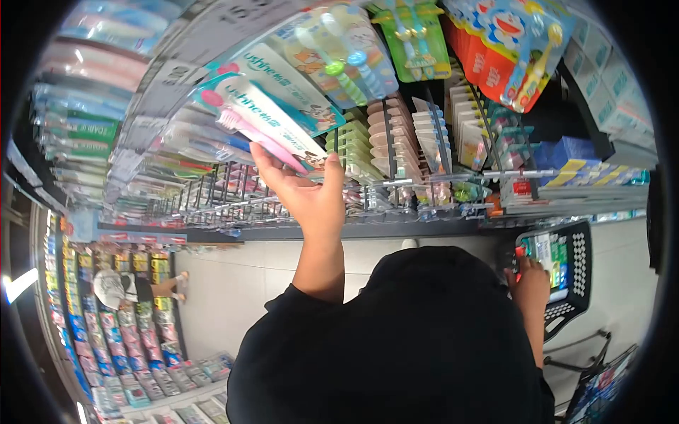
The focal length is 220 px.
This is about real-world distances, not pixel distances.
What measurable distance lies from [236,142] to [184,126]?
0.094 meters

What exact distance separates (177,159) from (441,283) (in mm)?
585

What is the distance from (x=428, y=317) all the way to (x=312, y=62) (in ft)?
1.366

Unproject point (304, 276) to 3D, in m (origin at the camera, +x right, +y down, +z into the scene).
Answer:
(-0.040, 0.079, 0.293)

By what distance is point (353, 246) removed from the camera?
1.265 metres

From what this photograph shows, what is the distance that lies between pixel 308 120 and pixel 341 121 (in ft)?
0.155

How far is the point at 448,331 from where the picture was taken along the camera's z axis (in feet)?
1.054

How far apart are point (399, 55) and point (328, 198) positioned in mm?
220

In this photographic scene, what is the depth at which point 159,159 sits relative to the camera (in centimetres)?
33.9

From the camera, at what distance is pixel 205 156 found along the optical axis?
39.1 centimetres

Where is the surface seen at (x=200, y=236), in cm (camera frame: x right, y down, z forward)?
(-109.7, 14.5, 154.9)

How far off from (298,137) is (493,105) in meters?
0.355

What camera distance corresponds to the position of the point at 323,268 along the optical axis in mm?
276

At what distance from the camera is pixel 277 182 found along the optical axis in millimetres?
227

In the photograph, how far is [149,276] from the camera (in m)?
2.109

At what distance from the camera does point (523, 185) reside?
371 millimetres

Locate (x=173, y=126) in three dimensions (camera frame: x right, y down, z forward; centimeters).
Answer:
(-20.6, -12.0, 20.4)

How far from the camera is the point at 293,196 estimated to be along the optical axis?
0.752 feet
